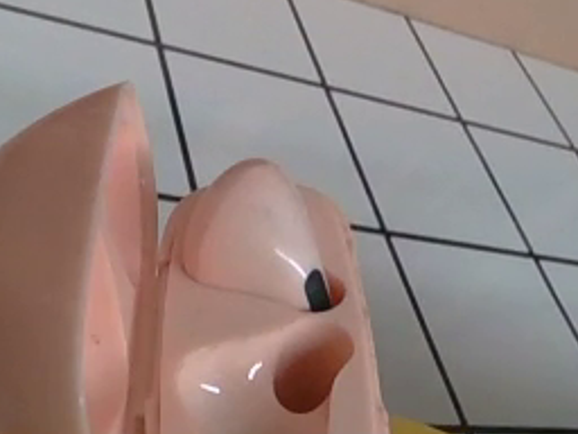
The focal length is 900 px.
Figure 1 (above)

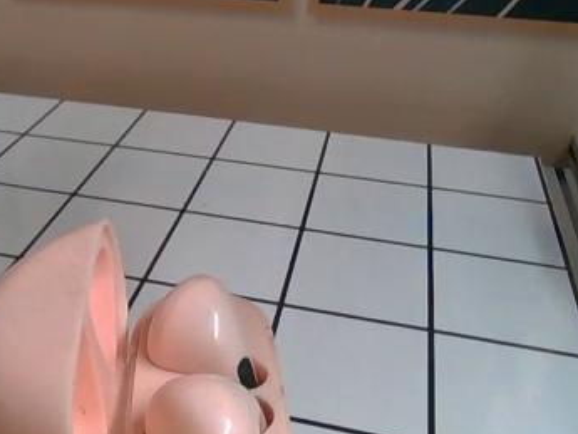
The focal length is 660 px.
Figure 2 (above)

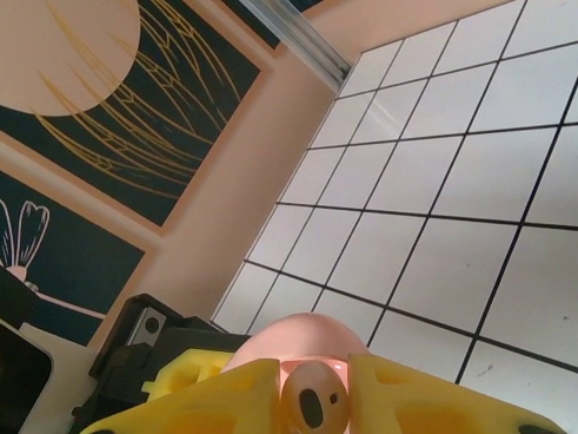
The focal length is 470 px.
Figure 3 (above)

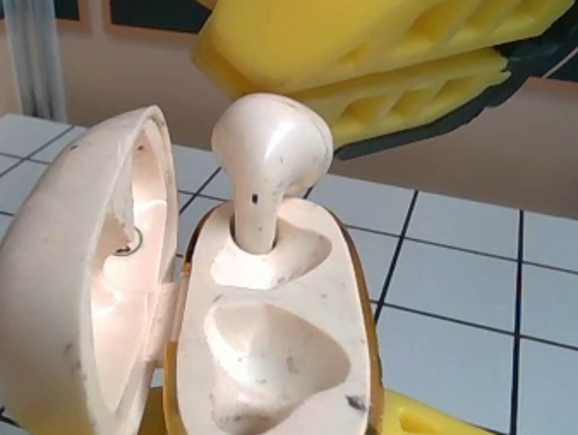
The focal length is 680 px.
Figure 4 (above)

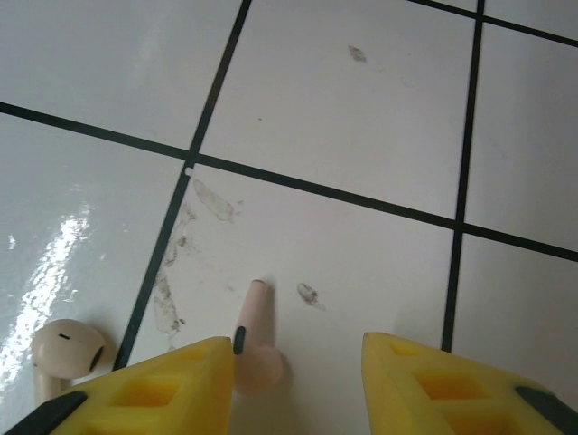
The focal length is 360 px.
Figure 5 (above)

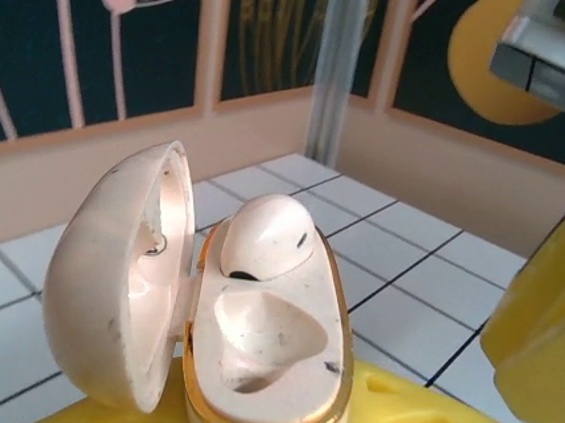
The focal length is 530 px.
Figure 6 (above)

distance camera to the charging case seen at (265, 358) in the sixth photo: 7.2 cm
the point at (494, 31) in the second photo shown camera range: 70.3 cm
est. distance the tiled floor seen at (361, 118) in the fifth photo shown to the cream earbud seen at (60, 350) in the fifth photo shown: 12.5 cm
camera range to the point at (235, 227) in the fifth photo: 12.2 cm
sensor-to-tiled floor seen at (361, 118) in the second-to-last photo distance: 13.8 cm
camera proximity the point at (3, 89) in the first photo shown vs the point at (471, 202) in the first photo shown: the point at (3, 89) in the first photo shown
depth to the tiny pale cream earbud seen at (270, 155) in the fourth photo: 8.7 cm
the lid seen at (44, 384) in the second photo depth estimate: 6.2 cm
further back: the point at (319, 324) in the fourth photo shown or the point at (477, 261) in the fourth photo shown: the point at (477, 261) in the fourth photo shown
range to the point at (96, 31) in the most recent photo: 52.1 cm
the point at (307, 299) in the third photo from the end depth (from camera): 7.9 cm
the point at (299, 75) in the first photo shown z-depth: 47.8 cm
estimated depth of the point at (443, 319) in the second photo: 46.1 cm
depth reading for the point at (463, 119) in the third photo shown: 49.6 cm
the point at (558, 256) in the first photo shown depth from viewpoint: 49.3 cm
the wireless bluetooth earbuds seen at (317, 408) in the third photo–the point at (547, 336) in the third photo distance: 29.0 cm
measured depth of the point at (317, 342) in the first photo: 8.5 cm
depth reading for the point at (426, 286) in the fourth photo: 55.1 cm
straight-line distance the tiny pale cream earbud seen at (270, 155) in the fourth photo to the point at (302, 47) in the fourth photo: 1.7 cm
